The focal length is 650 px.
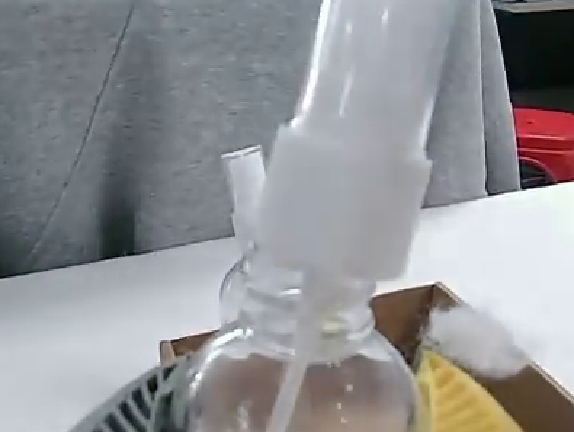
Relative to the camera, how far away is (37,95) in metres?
0.438

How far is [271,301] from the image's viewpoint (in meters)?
0.097

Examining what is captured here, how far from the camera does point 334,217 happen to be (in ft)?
0.295

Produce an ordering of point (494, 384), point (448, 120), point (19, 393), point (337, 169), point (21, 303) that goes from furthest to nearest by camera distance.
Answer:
1. point (448, 120)
2. point (21, 303)
3. point (19, 393)
4. point (494, 384)
5. point (337, 169)

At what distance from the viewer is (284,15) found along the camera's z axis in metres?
0.450

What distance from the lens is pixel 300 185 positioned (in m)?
0.090

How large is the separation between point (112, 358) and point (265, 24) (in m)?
0.240

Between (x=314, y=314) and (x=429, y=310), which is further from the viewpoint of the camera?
(x=429, y=310)

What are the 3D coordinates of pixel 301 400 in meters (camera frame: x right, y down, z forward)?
(0.002, 0.027, 0.097)

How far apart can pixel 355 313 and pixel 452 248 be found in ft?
1.375

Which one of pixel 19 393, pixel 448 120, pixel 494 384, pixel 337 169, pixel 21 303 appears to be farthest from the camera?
pixel 448 120

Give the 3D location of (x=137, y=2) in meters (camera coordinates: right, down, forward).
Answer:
(-0.095, -0.135, 0.419)

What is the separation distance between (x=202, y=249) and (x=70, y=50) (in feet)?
0.572

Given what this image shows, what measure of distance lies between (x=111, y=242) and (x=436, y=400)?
43.3 centimetres

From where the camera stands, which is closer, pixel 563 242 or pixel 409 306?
pixel 409 306

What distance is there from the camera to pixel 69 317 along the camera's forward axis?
43.2 cm

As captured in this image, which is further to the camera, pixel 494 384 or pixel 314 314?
pixel 494 384

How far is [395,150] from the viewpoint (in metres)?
0.088

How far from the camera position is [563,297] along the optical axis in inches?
17.09

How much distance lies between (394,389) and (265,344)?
0.022 metres

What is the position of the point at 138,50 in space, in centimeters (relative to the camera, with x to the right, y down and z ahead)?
(-9.7, -10.9, 43.2)

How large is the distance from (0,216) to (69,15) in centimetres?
15.9

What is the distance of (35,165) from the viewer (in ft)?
1.516
